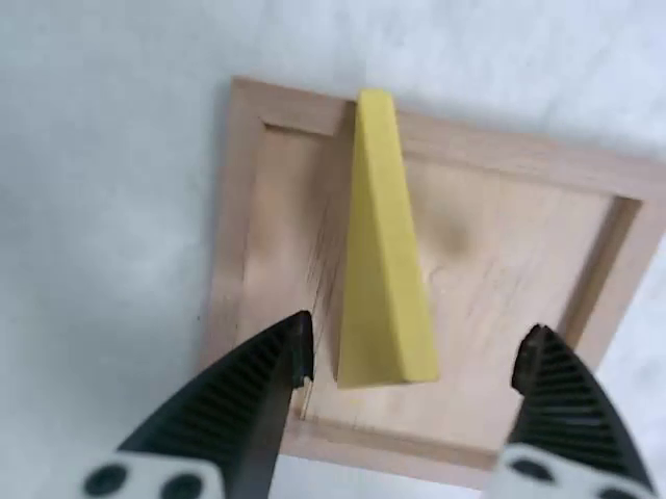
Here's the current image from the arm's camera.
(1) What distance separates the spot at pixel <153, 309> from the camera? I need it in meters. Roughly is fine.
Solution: 0.17 meters
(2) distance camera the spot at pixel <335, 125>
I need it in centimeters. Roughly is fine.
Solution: 14 centimeters
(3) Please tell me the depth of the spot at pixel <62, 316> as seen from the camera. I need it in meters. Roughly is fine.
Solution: 0.18 meters
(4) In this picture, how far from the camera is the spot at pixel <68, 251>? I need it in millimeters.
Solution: 164 millimeters
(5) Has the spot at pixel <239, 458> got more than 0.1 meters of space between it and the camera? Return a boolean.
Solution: False
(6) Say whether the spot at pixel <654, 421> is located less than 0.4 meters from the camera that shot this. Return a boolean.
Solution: True
